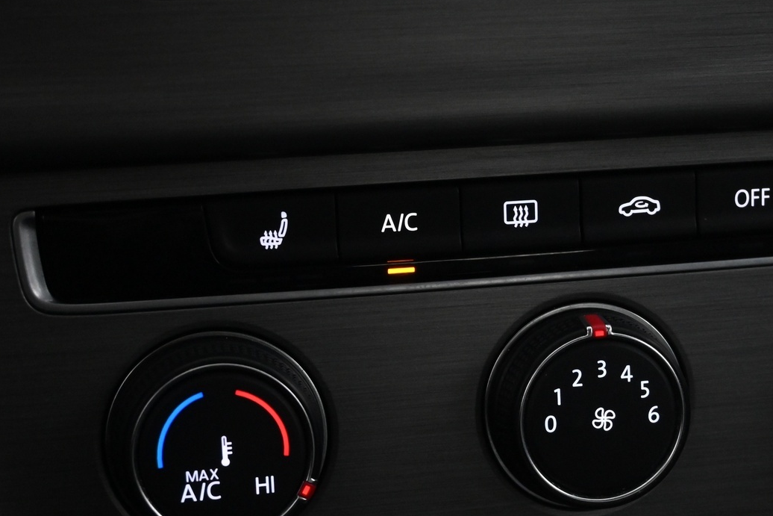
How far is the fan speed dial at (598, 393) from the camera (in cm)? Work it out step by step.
Opposite edges: (585, 302), (585, 508)
Real span ≈ 3.9 cm
Span in pixels = 508 - 302 = 206 px
Focal length ≈ 1710 px
Distance from the camera = focal length · real span / span in pixels = 1710 · 3.9 / 206 = 32.4 cm
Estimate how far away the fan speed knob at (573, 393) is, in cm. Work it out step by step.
Opposite edges: (587, 302), (587, 507)
Real span ≈ 3.9 cm
Span in pixels = 507 - 302 = 205 px
Distance from the camera = focal length · real span / span in pixels = 1710 · 3.9 / 205 = 32.5 cm
